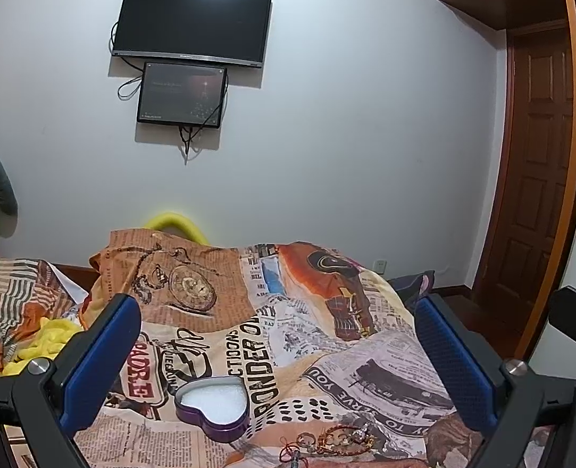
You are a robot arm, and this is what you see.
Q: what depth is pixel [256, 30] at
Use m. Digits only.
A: 1.34
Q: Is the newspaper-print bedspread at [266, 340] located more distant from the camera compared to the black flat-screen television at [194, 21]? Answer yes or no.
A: No.
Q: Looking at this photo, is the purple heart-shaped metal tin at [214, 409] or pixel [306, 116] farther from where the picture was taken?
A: pixel [306, 116]
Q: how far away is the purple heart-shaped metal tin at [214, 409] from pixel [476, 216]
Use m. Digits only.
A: 2.30
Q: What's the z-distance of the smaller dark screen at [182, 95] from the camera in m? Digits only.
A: 1.34
